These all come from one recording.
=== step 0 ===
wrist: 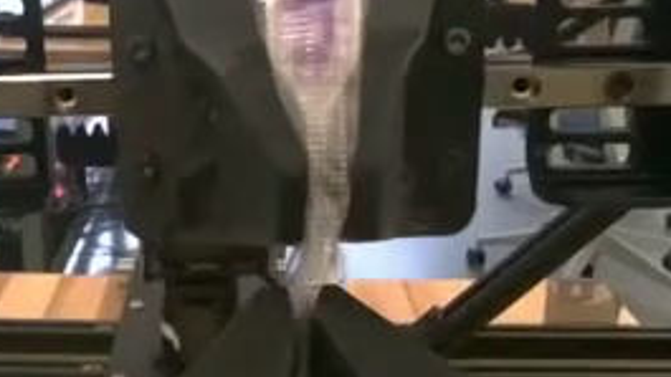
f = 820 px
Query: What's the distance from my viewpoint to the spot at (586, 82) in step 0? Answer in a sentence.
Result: The distance between the lens and the spot at (586, 82) in step 0 is 7.4 in.
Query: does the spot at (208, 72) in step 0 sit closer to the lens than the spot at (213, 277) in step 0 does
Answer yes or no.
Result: yes
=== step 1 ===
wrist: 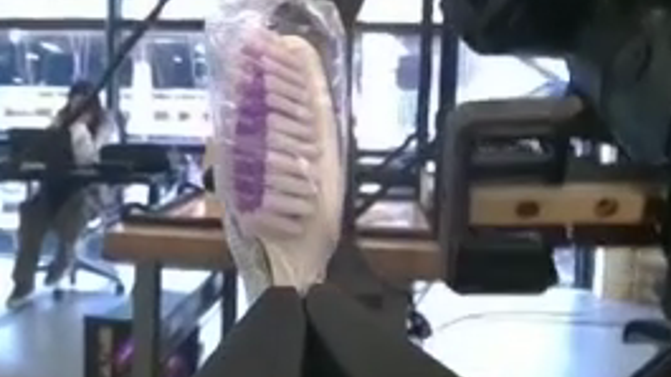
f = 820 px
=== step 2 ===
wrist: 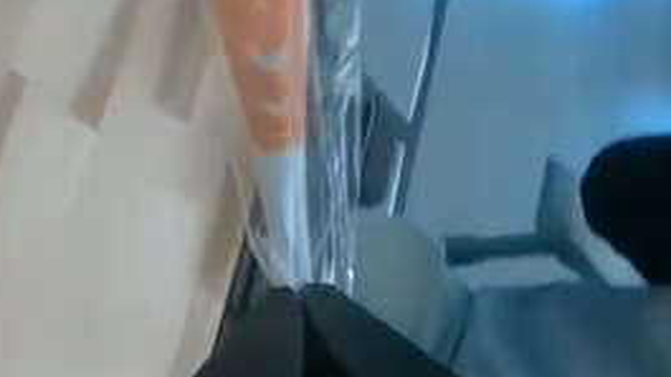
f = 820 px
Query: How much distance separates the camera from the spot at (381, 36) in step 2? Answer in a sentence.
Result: The distance between the lens and the spot at (381, 36) in step 2 is 86.9 in.
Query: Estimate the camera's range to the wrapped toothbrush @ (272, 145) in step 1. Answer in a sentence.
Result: The distance from the camera to the wrapped toothbrush @ (272, 145) in step 1 is 4.8 in.
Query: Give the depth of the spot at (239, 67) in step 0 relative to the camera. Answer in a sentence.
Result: The depth of the spot at (239, 67) in step 0 is 5.8 in.
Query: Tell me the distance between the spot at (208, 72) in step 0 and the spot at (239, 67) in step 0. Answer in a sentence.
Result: In the real scene, the spot at (208, 72) in step 0 and the spot at (239, 67) in step 0 are separated by 0.3 in, point to point.
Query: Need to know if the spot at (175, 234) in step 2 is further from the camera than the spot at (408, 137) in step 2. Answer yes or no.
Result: no
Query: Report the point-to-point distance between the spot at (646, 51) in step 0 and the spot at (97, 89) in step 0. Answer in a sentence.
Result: The real-world distance between the spot at (646, 51) in step 0 and the spot at (97, 89) in step 0 is approximately 4.8 in.
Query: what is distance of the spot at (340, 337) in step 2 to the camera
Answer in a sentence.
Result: Looking through the camera, the spot at (340, 337) in step 2 is about 3.5 in away.
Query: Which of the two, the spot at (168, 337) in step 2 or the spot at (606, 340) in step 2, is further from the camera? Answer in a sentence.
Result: Depth comparison of the spot at (168, 337) in step 2 and the spot at (606, 340) in step 2: the farther is the spot at (606, 340) in step 2.
